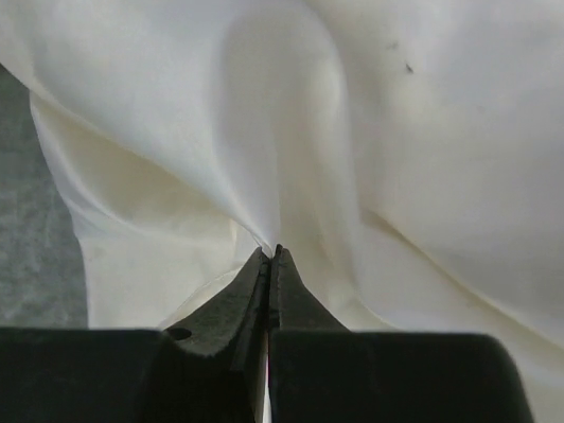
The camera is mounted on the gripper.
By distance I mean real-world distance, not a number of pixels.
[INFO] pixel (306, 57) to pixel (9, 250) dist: 257mm
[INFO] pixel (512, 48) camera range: 180mm
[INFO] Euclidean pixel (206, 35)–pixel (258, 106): 36mm
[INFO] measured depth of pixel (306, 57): 190mm
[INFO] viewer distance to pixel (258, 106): 182mm
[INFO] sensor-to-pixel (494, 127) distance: 184mm
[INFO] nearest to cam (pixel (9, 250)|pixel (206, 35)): Pixel (206, 35)
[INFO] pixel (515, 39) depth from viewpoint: 180mm
